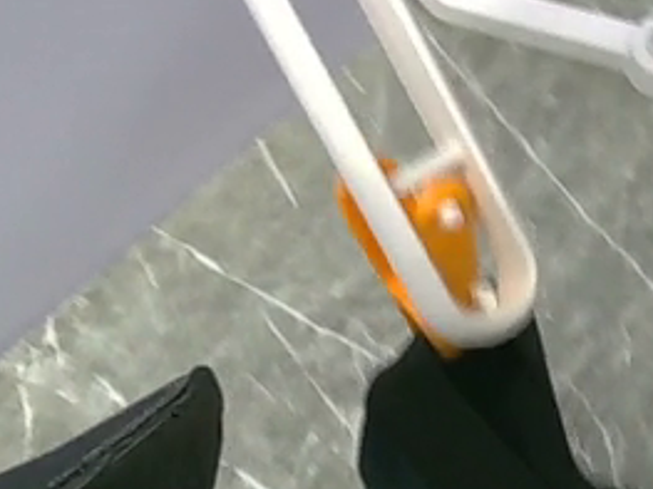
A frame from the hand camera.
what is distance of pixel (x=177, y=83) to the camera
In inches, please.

24.1 inches.

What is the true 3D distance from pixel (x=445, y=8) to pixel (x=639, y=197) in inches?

7.9 inches.

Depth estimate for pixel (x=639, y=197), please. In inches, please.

23.7 inches.

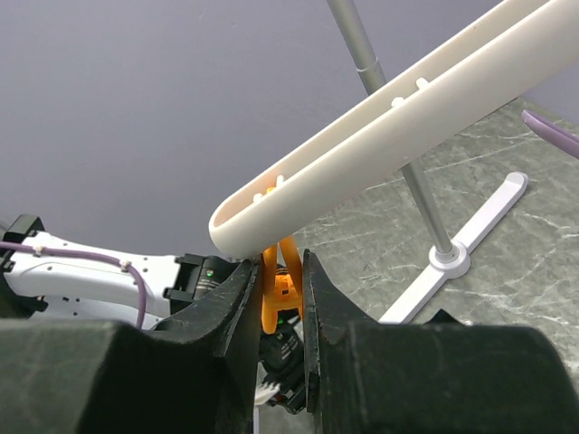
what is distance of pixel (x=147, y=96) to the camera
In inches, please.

24.2 inches.

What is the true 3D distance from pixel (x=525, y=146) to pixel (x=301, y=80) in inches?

16.6 inches.

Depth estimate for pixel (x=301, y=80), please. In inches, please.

25.5 inches.

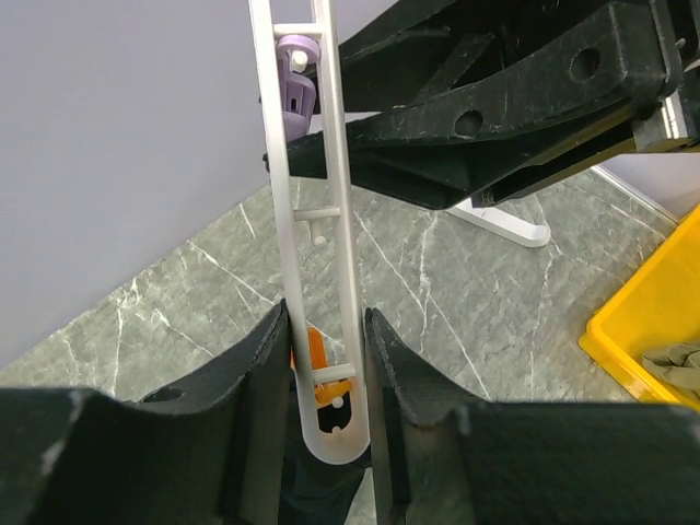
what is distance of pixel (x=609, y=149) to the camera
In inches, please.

5.0 inches.

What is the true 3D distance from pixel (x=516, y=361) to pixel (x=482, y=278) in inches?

4.8 inches.

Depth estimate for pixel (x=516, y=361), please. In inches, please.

21.8 inches.

